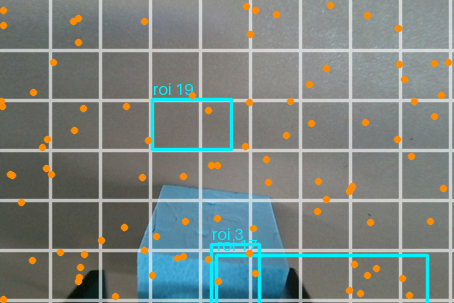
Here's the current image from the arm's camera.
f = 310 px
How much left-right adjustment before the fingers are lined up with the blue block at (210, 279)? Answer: About 0.009 meters to the right, I think.
